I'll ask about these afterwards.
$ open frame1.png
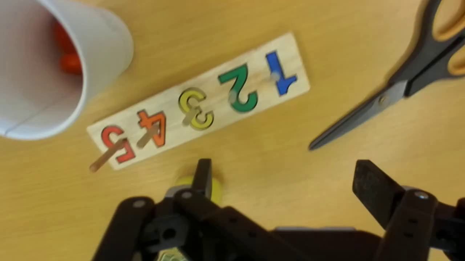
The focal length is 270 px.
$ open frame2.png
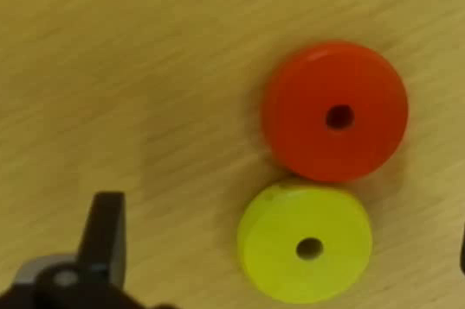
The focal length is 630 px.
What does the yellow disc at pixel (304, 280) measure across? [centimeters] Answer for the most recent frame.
approximately 3.7 cm

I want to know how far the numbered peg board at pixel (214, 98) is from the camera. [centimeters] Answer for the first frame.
approximately 24.9 cm

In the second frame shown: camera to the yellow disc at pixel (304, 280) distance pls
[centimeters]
approximately 17.6 cm

